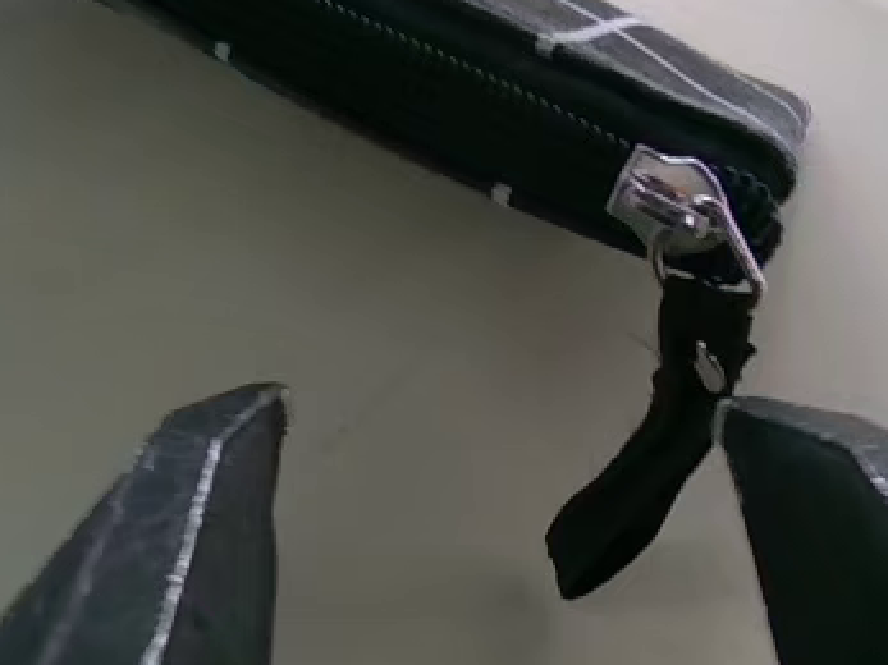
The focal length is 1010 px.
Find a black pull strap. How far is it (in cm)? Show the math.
Location: (607, 525)
Opposite edges: (578, 598), (722, 290)
Size in the image = sqrt((722 - 578)**2 + (598 - 290)**2) = 340 px
Actual size ~ 3.8 cm
Distance = focal length * actual size / size in the image = 1010 * 3.8 / 340 = 11.3 cm
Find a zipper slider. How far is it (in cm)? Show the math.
Location: (671, 200)
Opposite edges: (626, 564), (701, 164)
Size in the image = sqrt((701 - 626)**2 + (564 - 164)**2) = 407 px
Actual size ~ 4.5 cm
Distance = focal length * actual size / size in the image = 1010 * 4.5 / 407 = 11.2 cm
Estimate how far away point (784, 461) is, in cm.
8.8
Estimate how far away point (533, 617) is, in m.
0.12
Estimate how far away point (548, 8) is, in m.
0.13
